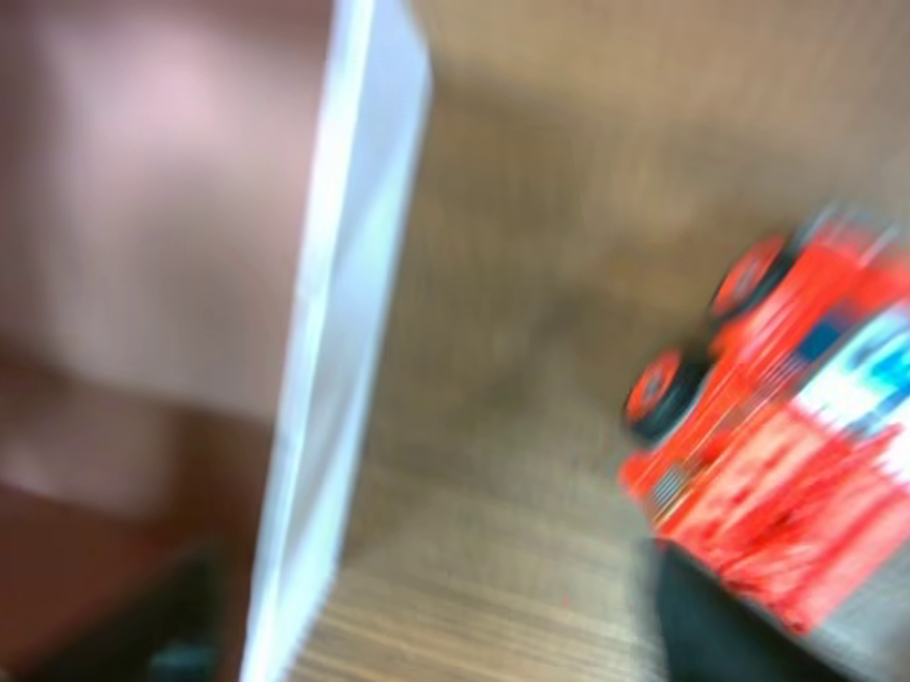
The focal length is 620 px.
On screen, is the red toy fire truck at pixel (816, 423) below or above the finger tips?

The red toy fire truck at pixel (816, 423) appears above the finger tips in the photo.

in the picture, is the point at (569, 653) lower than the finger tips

Yes.

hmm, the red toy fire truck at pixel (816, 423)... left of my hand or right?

Right, I think.

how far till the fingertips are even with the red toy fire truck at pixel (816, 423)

Approximately 5.0 cm.

